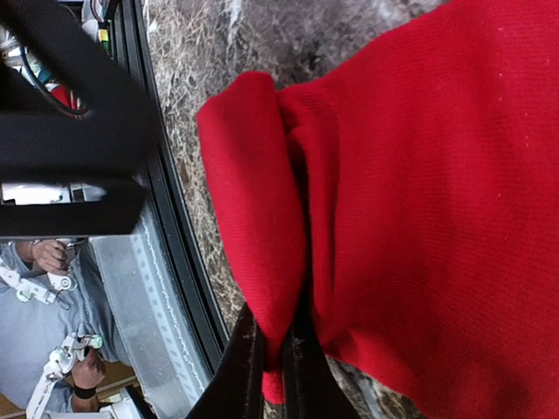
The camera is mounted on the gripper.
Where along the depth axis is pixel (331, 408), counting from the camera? Around 4.0 centimeters.
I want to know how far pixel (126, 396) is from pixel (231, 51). Just about 99.4 centimeters.
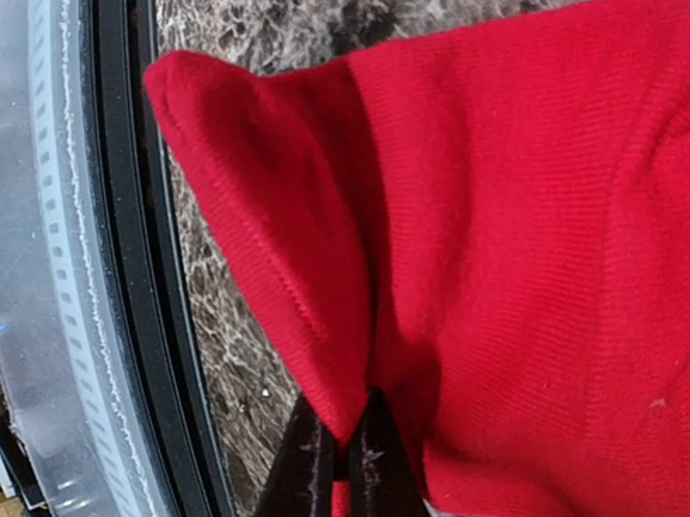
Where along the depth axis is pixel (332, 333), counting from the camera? Around 6.9 centimeters.
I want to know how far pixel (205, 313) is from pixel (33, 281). Just about 18.1 centimeters.
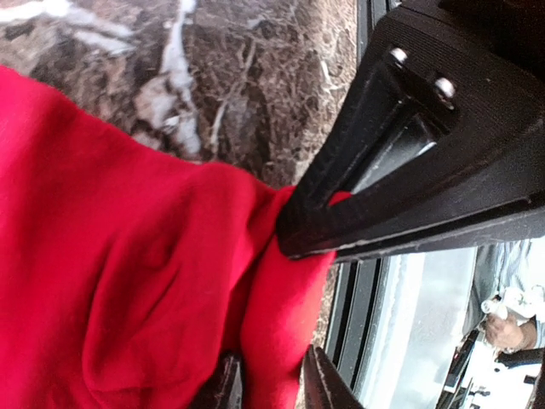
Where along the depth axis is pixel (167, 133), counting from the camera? Around 7.7 centimeters.
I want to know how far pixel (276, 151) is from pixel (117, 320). Just about 7.6 centimeters.
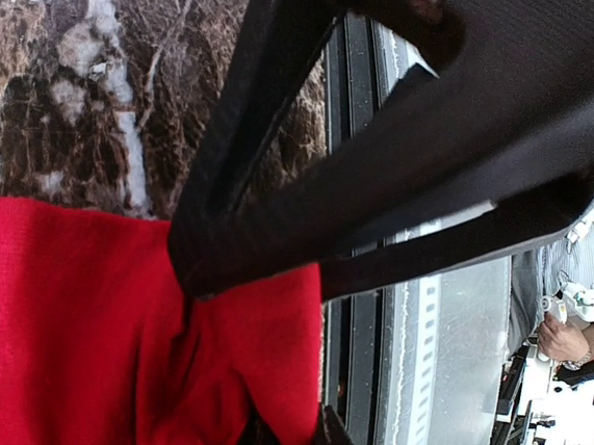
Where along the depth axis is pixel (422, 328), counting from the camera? Around 20.3 centimeters.
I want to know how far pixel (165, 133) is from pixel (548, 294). Just about 92.3 centimeters.
